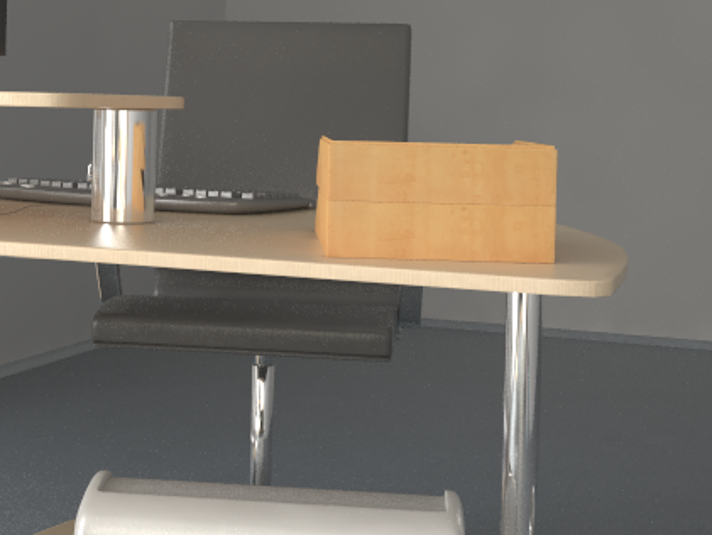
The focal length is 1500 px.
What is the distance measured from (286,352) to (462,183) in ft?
3.14

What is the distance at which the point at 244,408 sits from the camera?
4.39 meters

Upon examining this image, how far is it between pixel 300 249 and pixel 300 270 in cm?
11

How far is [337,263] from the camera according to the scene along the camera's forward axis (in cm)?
146

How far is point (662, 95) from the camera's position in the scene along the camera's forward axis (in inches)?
230

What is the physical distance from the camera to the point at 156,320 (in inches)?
95.1

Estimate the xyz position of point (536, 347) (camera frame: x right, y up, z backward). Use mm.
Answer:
(206, -90, -1780)

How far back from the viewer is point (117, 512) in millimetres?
1699

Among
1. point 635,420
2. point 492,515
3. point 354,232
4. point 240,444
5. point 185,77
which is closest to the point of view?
point 354,232

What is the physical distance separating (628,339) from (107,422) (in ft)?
8.20

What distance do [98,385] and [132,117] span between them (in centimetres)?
294

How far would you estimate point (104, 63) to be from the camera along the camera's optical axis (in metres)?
5.27

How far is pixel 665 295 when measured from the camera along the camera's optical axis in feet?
19.4

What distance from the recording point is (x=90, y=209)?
2.04 meters

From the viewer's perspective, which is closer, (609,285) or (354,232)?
(609,285)

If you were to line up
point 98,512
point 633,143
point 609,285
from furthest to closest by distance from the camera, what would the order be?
point 633,143 → point 98,512 → point 609,285

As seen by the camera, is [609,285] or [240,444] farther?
[240,444]

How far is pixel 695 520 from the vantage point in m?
3.43

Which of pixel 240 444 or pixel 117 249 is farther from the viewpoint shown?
pixel 240 444

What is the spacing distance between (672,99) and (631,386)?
1341mm

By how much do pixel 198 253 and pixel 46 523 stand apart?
178 cm

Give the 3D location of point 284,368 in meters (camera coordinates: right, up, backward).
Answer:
(-0.24, -0.33, -5.08)

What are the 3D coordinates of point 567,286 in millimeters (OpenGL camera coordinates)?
(188, -16, -1386)
